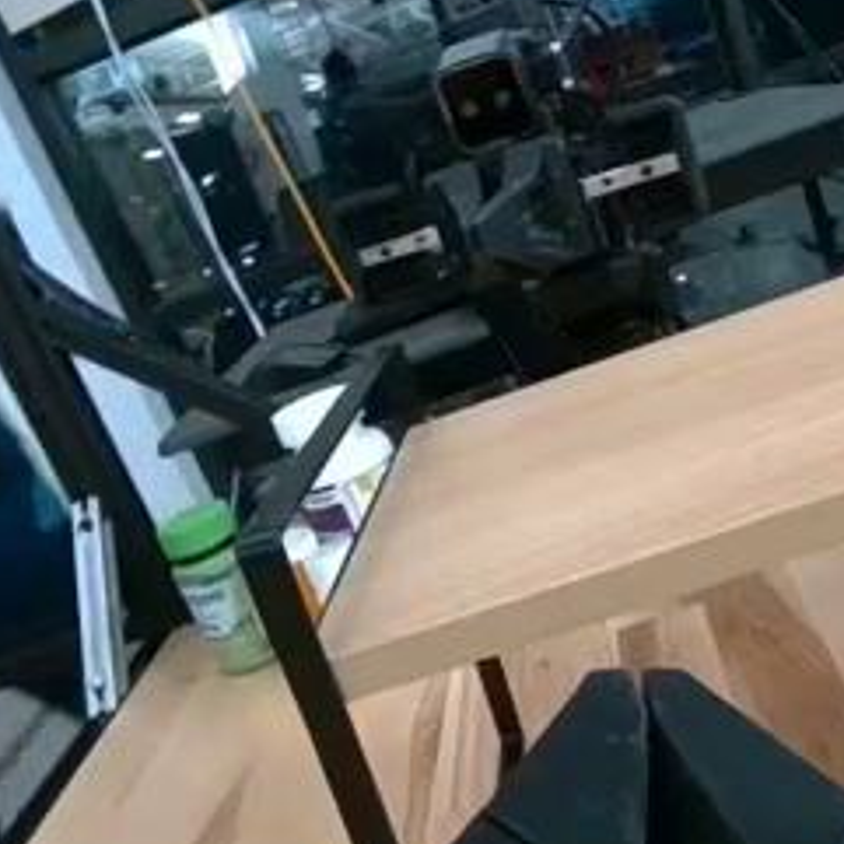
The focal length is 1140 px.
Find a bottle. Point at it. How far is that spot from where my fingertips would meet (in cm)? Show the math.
Where the fingertips would meet: at (654, 713), depth ≈ 10.9 cm
Bottle: at (197, 534), depth ≈ 65.8 cm
Forward = object depth - fingertip depth = 65.8 - 10.9 = 54.9 cm
Right of the fingertips ≈ -21.1 cm
Down from the fingertips ≈ -1.0 cm
Straight-line distance = √(forward² + right² + down²) = √(54.9² + (-21.1)² + (-1.0)²) = 58.8 cm
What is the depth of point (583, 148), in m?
0.566
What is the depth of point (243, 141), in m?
3.581
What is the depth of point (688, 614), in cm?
53.9
